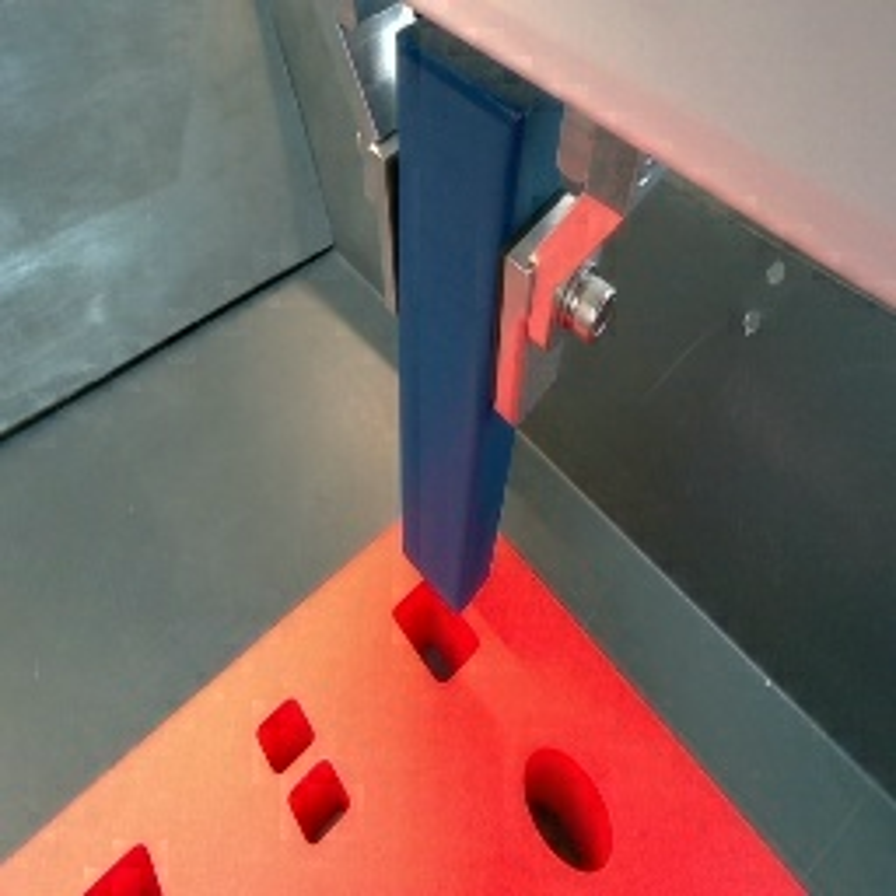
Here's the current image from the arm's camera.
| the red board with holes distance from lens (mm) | 215 |
